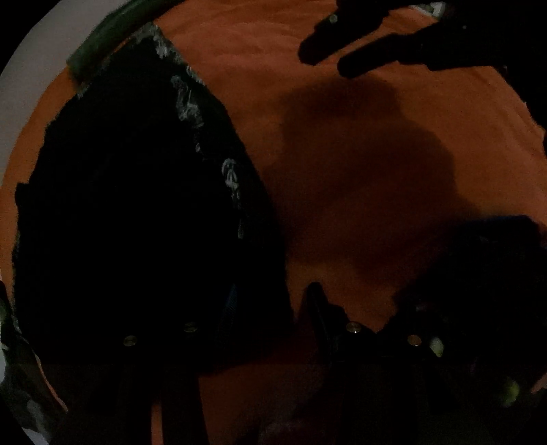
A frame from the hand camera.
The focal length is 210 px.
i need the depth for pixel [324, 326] About 0.087 metres.
